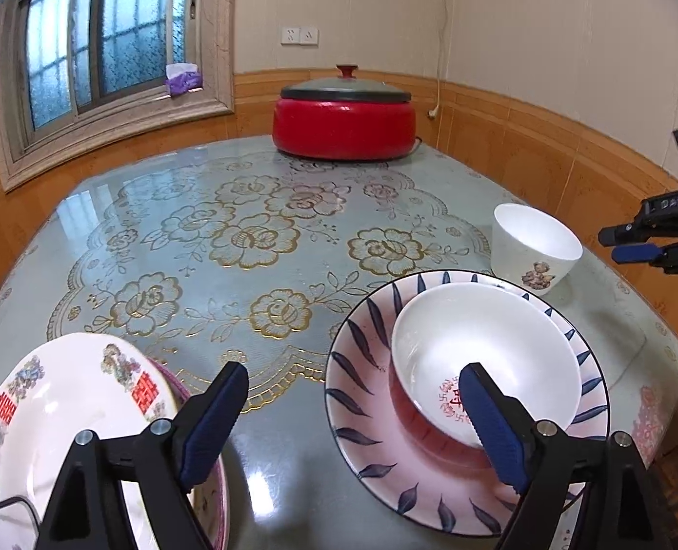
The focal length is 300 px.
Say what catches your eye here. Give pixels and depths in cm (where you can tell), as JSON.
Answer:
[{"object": "glass-topped floral table", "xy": [199, 244]}, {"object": "grey lid", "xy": [345, 90], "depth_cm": 46.3}]

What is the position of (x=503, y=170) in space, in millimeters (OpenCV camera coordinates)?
(724, -469, 1121)

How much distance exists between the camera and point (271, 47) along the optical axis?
97.6 cm

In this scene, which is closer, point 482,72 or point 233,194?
point 233,194

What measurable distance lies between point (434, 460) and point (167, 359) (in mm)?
200

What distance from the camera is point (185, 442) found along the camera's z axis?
0.063 metres

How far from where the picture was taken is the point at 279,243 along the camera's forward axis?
1.049 feet

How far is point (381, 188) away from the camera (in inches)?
17.60

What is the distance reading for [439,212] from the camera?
1.299ft

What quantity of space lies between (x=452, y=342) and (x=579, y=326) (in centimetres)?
18.5

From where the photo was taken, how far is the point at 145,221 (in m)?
0.365

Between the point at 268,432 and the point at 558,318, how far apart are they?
0.685 feet

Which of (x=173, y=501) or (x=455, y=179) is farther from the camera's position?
(x=455, y=179)

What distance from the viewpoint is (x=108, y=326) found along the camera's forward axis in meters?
0.219

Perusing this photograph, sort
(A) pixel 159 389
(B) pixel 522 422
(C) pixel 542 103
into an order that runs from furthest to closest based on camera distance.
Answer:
1. (C) pixel 542 103
2. (A) pixel 159 389
3. (B) pixel 522 422

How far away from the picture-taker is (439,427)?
0.103m

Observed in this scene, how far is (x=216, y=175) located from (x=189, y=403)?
49.2 centimetres

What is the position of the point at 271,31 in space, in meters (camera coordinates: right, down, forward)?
(-0.300, -1.033, 0.930)
